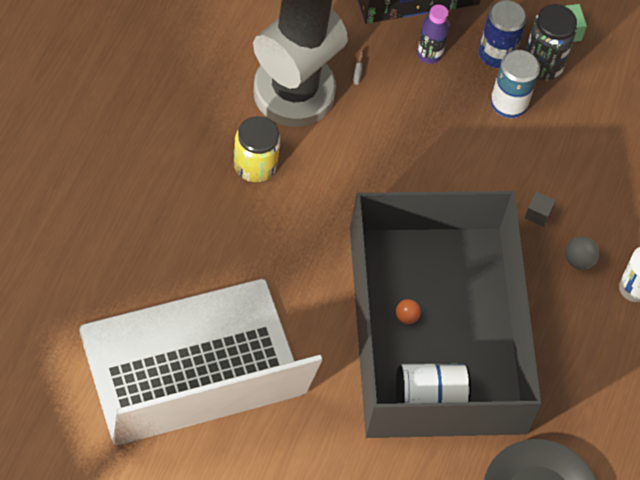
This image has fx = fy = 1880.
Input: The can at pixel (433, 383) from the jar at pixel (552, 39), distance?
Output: 0.67 metres
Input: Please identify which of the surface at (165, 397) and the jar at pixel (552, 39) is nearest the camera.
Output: The surface at (165, 397)
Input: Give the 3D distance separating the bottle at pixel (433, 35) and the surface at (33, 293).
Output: 0.82 metres
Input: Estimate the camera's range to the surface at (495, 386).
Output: 3.04 metres
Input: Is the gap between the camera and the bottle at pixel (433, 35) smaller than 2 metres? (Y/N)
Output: N
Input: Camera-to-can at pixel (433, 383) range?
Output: 2.95 metres
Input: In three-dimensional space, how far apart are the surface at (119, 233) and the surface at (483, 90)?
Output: 0.70 metres
